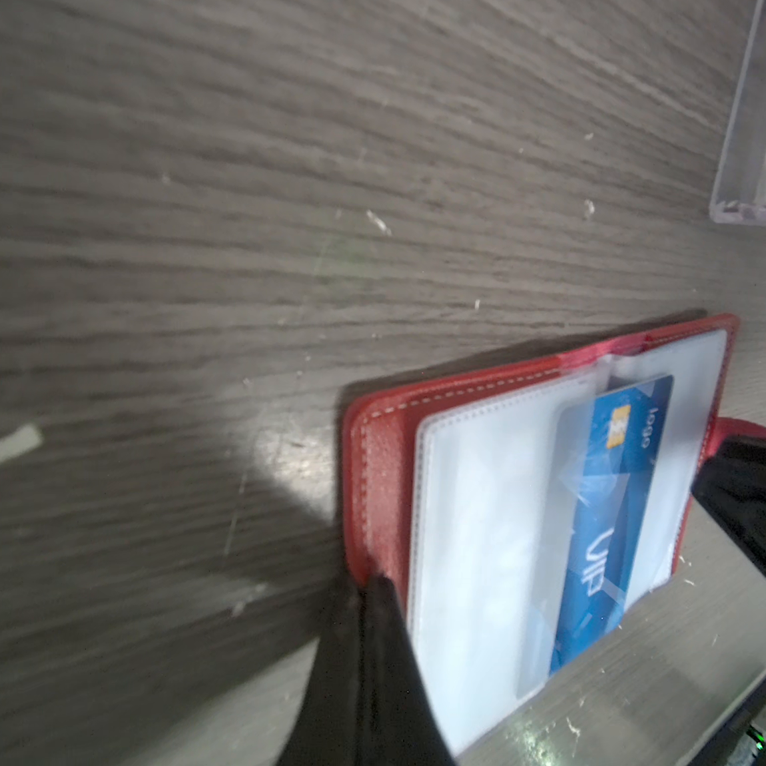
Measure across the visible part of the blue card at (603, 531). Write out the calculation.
True span ≈ 8.6 cm
Opposite edges: (577, 655), (635, 385)
Span in pixels = √((635 − 577)² + (655 − 385)²) = 276 px
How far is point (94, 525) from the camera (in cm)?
6.7
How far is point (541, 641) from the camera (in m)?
0.131
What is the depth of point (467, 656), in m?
0.114
